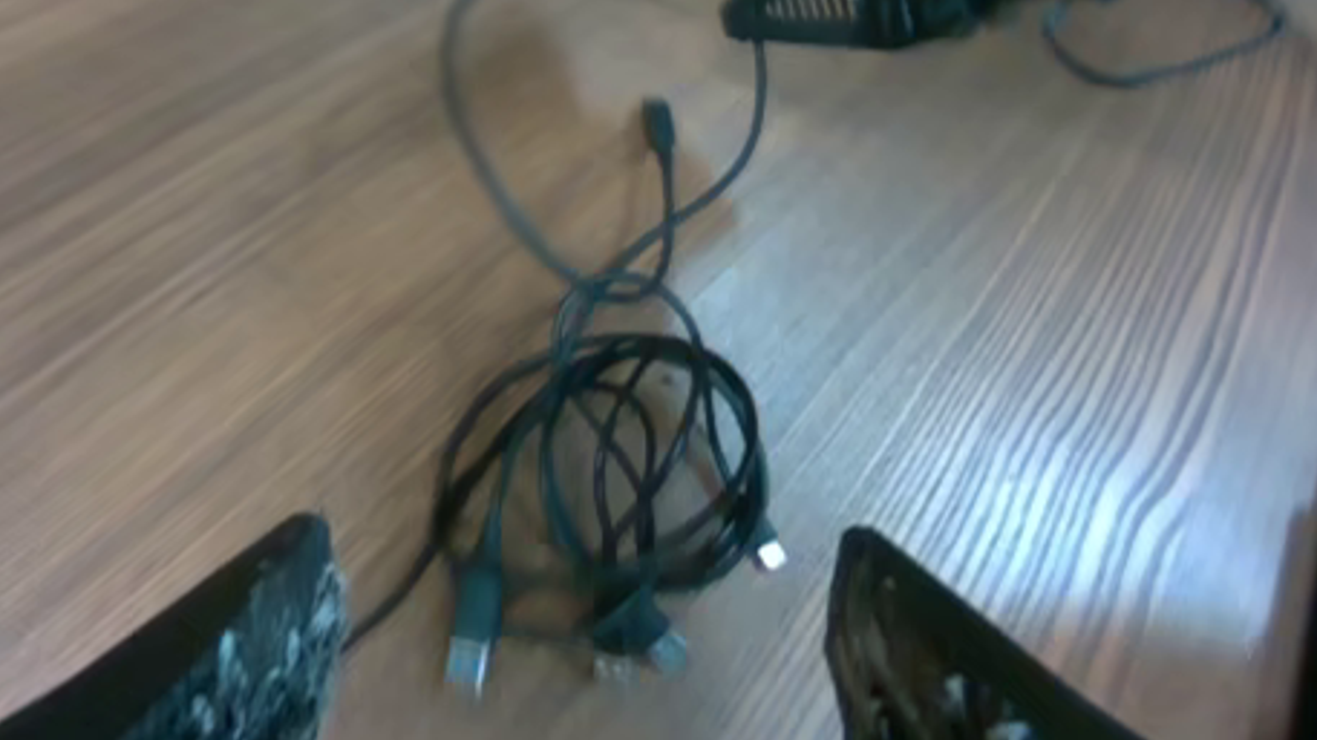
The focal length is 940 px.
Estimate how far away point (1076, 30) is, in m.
0.614
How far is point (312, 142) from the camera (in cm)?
34.9
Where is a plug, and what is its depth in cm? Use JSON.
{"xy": [482, 580], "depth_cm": 29.0}
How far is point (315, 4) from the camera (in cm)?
37.7
